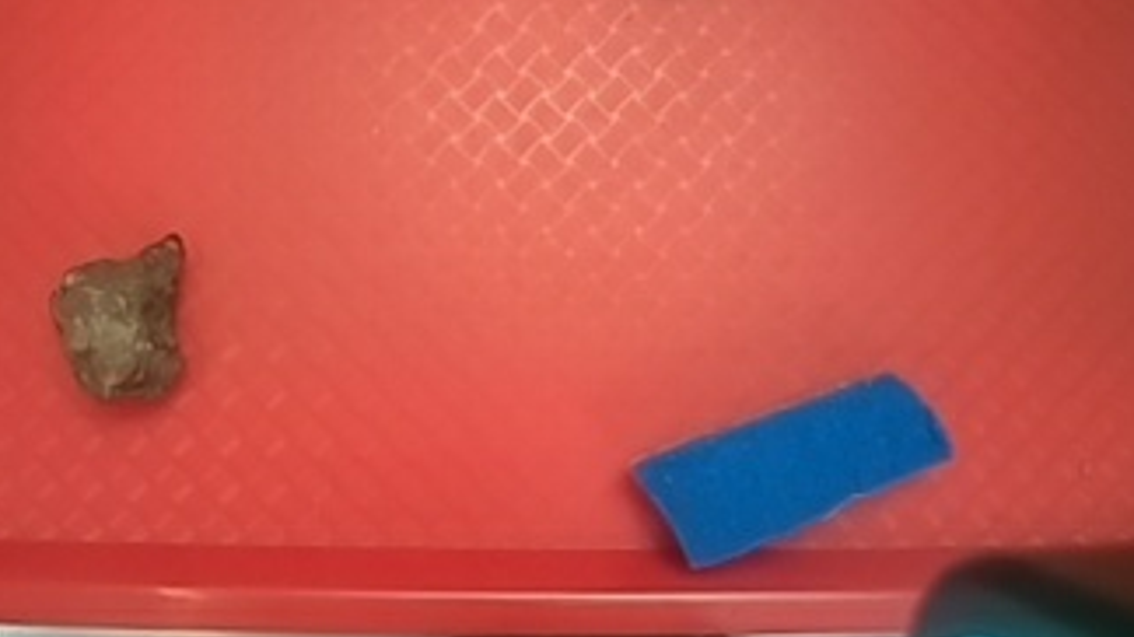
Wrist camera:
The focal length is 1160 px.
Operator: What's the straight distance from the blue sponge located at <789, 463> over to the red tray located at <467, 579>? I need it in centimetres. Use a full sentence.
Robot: Going straight from the blue sponge located at <789, 463> to the red tray located at <467, 579> covers 8.2 centimetres.
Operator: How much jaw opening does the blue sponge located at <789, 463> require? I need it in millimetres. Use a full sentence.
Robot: From the image, the width of the blue sponge located at <789, 463> is estimated at 27 millimetres.
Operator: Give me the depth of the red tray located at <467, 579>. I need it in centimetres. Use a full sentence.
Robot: From where the picture was taken, the red tray located at <467, 579> is about 27.5 centimetres away.
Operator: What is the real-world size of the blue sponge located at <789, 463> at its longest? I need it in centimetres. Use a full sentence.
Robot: The longest measurement of the blue sponge located at <789, 463> is around 7.4 centimetres.
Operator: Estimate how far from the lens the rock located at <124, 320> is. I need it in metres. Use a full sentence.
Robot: Measured from the camera, the rock located at <124, 320> is 0.259 metres away.
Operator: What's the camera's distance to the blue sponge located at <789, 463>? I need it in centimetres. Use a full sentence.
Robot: Along the camera's viewing axis, the blue sponge located at <789, 463> is 27.8 centimetres out.
